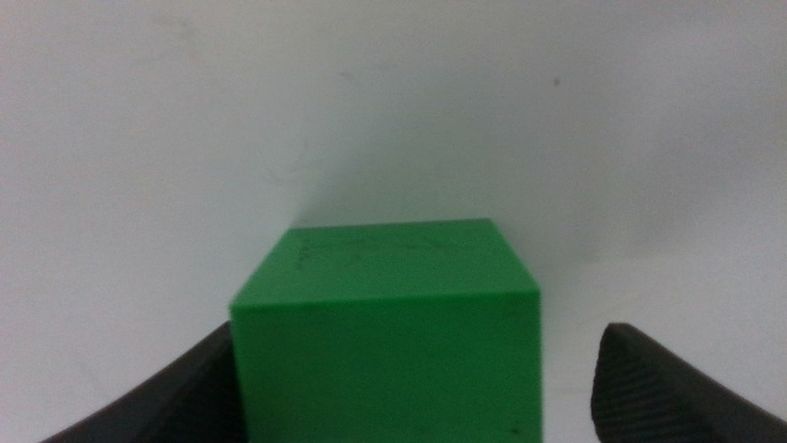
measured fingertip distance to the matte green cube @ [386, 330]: 1.2 in
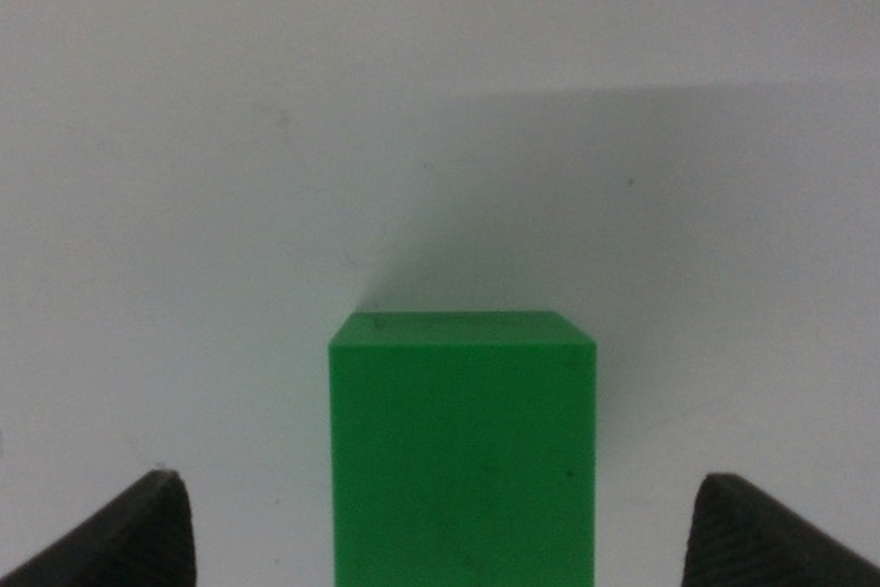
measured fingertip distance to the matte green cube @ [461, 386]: 1.5 in
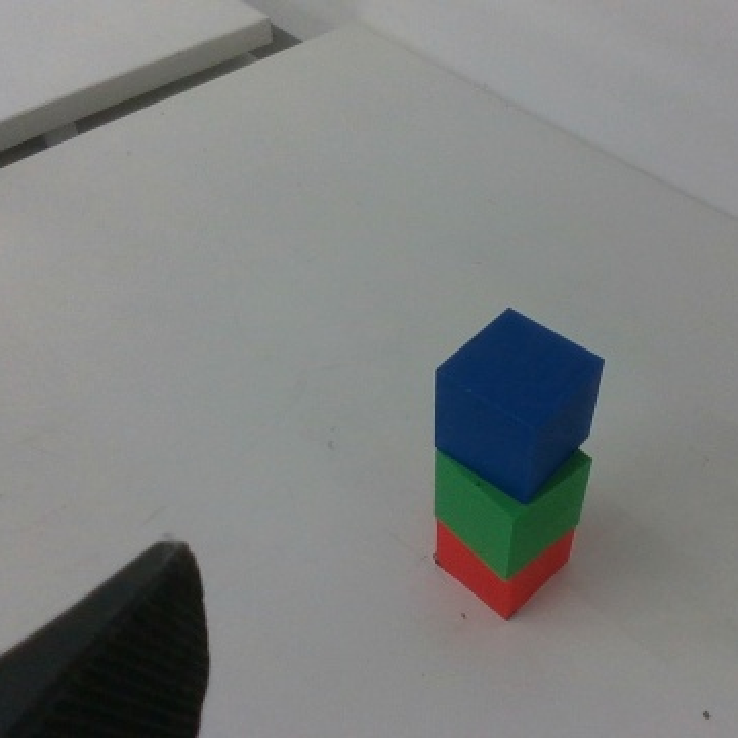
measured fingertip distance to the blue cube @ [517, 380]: 10.0 in
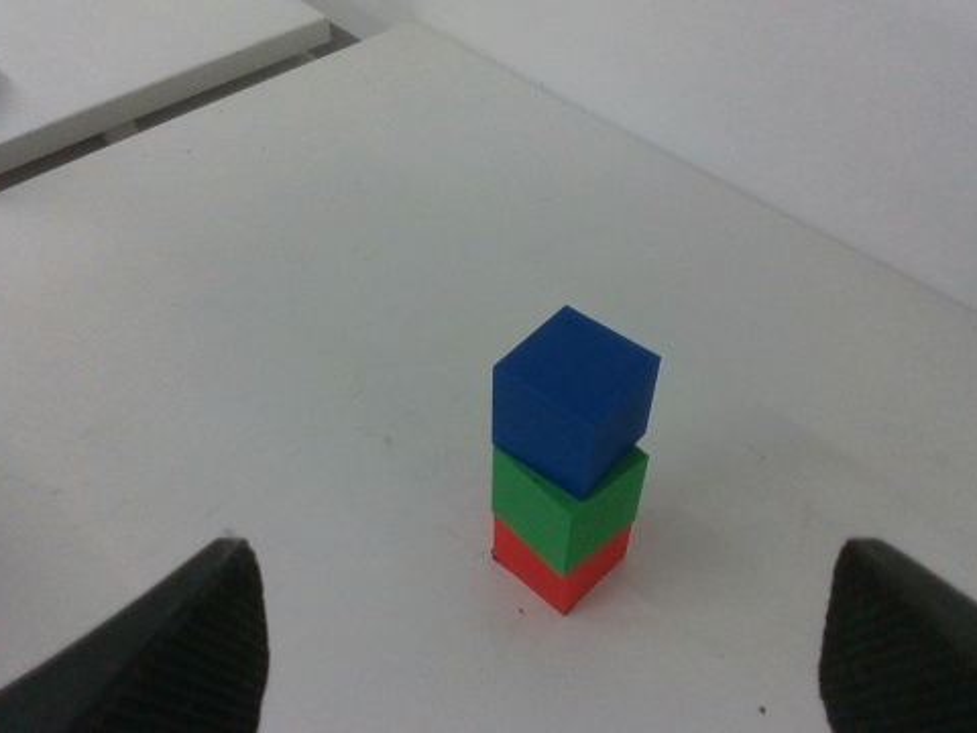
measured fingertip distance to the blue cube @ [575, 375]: 10.0 in
